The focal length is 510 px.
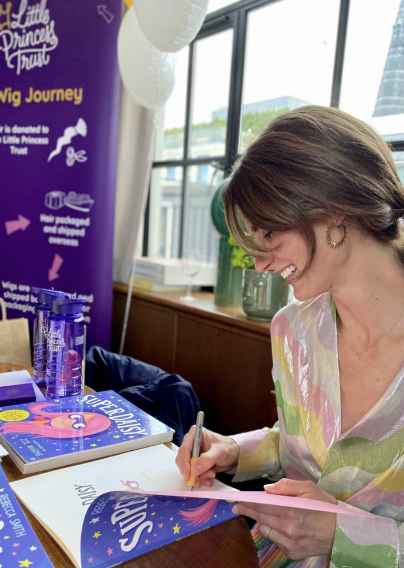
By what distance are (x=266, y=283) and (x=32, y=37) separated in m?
1.87

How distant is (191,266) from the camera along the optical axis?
8.46ft

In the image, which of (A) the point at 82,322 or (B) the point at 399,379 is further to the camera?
(A) the point at 82,322

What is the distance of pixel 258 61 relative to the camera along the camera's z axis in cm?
270

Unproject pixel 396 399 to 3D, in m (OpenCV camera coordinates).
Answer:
(0.38, 0.22, 0.98)

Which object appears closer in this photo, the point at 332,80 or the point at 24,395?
the point at 24,395

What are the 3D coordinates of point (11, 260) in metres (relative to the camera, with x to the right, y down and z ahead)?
(-1.06, -0.13, 2.83)

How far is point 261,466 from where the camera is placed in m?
1.14

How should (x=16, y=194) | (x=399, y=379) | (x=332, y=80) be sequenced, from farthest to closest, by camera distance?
(x=16, y=194)
(x=332, y=80)
(x=399, y=379)

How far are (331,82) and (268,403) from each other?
1.49 metres

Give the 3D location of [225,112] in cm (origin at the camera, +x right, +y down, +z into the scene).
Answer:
(14, -99, 293)

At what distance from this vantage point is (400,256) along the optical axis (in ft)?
3.47

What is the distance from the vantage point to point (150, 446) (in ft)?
3.30

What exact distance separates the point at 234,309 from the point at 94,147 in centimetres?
108

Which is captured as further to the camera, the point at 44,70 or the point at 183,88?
the point at 183,88

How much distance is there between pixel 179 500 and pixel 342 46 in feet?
7.04

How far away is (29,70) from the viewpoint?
2.71 meters

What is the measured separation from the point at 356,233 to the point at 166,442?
571mm

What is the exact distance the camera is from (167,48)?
202 centimetres

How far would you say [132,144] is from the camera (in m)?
3.16

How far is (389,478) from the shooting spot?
3.13 ft

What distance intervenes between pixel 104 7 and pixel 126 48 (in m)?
0.38

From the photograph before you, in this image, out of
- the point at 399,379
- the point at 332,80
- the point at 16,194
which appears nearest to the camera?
the point at 399,379
